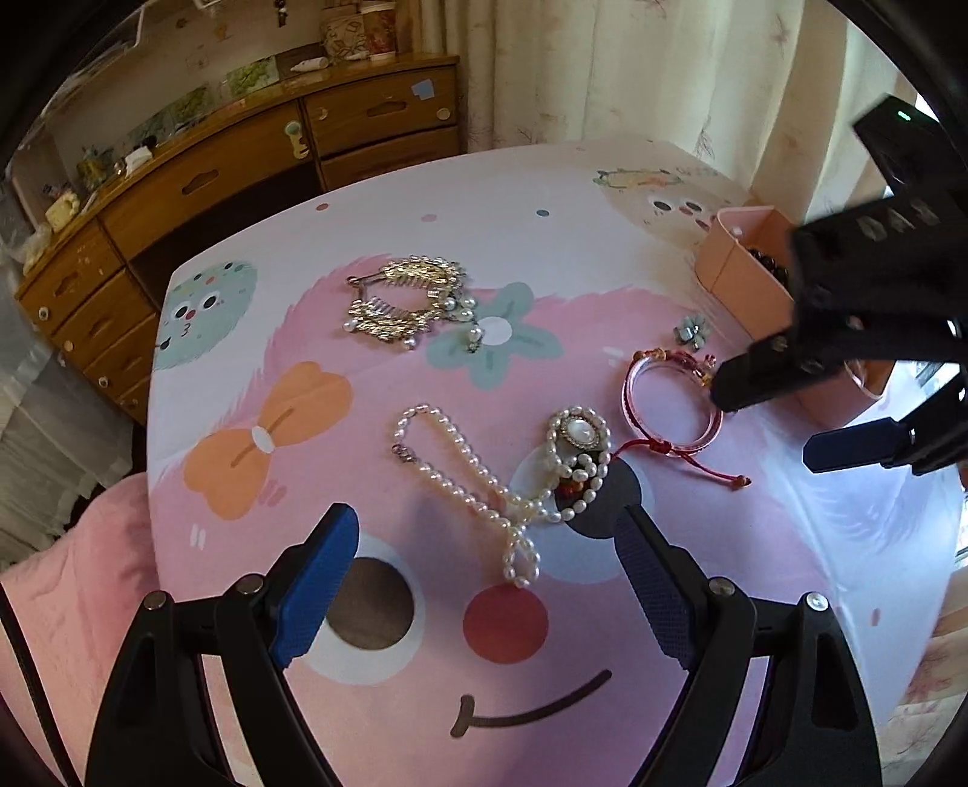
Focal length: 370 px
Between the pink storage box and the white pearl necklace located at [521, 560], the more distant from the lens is the pink storage box.
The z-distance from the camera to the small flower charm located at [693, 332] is one hundred ninety-one millimetres.
